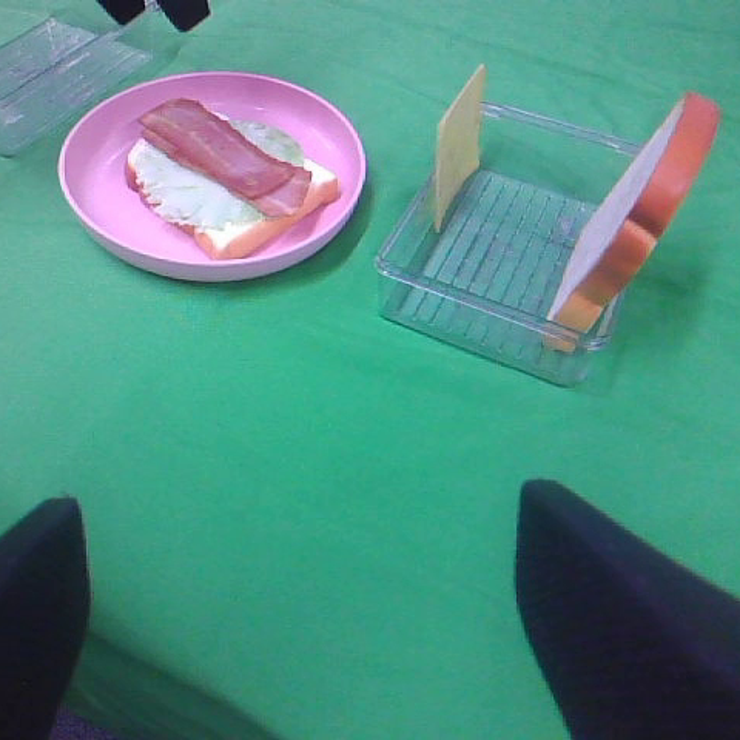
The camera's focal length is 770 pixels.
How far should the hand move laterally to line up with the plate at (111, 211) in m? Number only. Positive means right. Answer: -0.112
